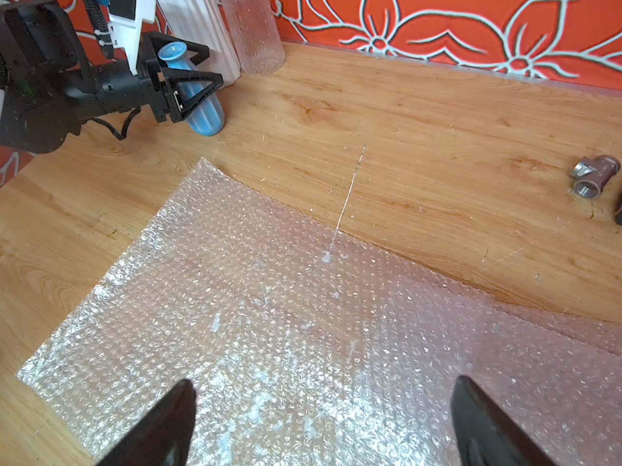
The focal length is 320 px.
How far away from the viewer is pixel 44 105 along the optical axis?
0.372 meters

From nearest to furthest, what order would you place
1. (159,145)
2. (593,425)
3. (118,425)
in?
(593,425) < (118,425) < (159,145)

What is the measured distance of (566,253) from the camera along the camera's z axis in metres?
0.332

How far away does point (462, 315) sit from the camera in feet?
1.041

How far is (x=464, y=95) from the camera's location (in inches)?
18.63

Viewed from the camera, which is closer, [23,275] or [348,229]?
[348,229]

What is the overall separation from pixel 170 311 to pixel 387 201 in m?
0.288

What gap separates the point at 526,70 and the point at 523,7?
0.307 ft

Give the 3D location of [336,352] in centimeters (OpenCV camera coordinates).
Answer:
(2.6, 11.0, 32.6)

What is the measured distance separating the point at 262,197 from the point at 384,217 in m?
0.167

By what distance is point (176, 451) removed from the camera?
8.9 centimetres

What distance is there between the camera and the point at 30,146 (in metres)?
0.372

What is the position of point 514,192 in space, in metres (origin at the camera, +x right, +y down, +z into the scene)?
(0.251, -0.047, 0.378)

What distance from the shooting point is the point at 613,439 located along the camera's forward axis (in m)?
0.254

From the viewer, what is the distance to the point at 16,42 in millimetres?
334

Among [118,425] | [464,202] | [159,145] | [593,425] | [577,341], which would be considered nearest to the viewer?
[593,425]

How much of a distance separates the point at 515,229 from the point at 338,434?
0.278m

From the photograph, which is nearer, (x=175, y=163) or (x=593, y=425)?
(x=593, y=425)

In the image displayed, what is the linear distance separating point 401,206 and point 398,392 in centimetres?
19.8

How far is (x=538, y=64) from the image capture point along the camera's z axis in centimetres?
48.1

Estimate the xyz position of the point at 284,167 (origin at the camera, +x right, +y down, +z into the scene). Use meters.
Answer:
(-0.038, -0.090, 0.462)

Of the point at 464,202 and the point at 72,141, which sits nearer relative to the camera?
the point at 464,202

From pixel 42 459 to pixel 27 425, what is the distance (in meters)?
0.041
